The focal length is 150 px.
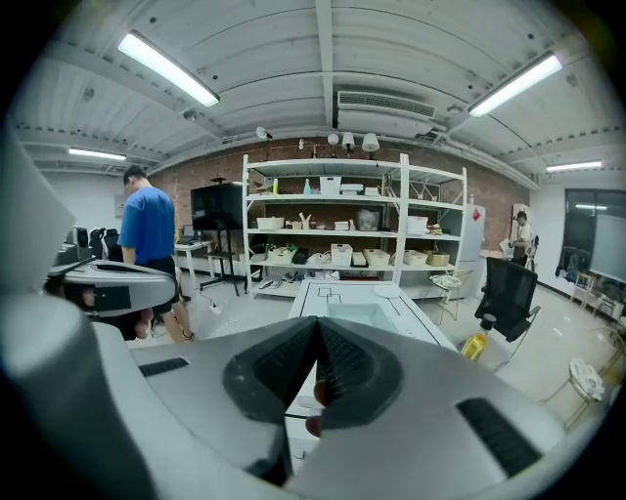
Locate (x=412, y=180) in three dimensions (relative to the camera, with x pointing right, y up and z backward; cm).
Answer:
(152.8, 106.6, -200.4)

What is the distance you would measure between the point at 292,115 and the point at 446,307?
3.97 m

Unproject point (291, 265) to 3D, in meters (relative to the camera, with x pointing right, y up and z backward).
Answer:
(-0.308, -0.232, -1.859)

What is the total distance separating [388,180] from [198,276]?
413.7cm

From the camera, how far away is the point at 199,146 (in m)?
2.32

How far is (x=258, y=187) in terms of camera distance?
2073 millimetres

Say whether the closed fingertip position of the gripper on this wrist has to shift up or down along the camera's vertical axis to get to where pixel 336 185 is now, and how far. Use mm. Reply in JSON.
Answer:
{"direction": "up", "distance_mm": 799}

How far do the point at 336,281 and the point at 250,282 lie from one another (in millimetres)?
1583

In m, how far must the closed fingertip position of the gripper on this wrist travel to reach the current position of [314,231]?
1.74

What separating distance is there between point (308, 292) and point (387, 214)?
200.1cm

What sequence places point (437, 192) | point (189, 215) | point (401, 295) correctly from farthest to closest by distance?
point (189, 215) → point (437, 192) → point (401, 295)

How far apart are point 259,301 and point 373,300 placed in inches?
73.14

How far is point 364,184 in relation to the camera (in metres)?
2.22

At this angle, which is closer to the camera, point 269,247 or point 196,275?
point 269,247

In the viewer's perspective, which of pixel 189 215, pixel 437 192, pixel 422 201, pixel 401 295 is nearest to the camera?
pixel 401 295

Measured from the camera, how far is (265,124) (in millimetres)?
2184

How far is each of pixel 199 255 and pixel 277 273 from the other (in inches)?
77.33

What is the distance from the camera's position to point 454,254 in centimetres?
176.8

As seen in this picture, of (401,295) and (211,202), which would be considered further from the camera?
(211,202)

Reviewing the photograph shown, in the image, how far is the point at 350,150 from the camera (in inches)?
65.82

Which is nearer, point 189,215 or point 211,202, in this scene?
point 211,202

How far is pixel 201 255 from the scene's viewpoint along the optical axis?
282.9 centimetres

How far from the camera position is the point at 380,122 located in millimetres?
1635

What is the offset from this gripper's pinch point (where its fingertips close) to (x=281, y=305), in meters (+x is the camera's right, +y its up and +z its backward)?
(-0.495, -0.784, -1.909)

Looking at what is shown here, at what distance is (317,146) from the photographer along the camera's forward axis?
2209 mm

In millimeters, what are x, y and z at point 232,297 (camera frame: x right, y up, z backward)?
(-1331, -802, -2105)

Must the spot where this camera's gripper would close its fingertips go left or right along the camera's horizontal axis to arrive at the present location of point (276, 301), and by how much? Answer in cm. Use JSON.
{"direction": "left", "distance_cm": 59.2}
